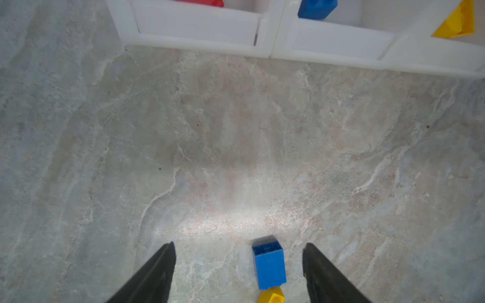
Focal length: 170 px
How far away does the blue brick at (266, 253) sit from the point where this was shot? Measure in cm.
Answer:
The range from the camera to the blue brick at (266, 253) is 18.2 centimeters.
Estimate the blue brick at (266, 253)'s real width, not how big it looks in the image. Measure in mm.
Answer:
The real-world width of the blue brick at (266, 253) is close to 32 millimeters.
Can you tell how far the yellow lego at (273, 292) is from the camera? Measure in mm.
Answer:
Looking through the camera, the yellow lego at (273, 292) is about 186 millimeters away.
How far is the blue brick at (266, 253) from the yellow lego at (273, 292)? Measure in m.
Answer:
The 3D distance between the blue brick at (266, 253) and the yellow lego at (273, 292) comes to 0.044 meters.
